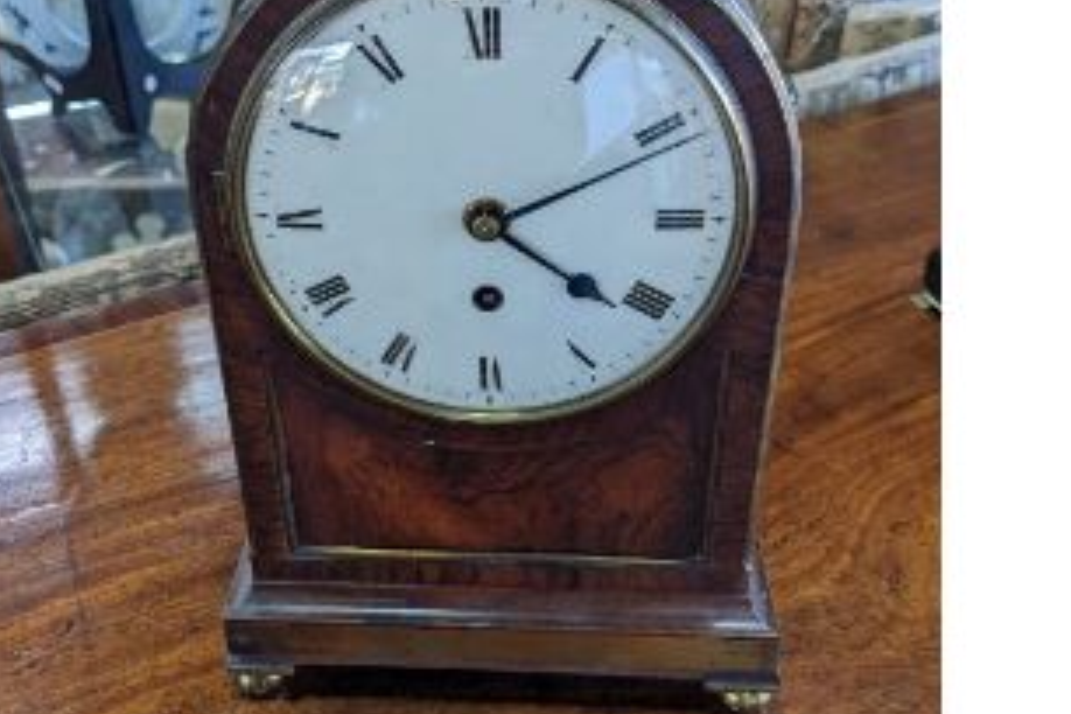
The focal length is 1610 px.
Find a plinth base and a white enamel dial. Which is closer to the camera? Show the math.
Plinth base: pixel (498, 635), depth: about 58.5 cm
White enamel dial: pixel (491, 187), depth: about 52.3 cm
Compare the depths: 52.3 < 58.5
Closer: white enamel dial
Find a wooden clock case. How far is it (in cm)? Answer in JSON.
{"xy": [505, 491], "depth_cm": 57.8}
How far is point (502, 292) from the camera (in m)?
0.54
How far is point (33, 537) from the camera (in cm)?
67.6
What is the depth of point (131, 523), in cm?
68.2
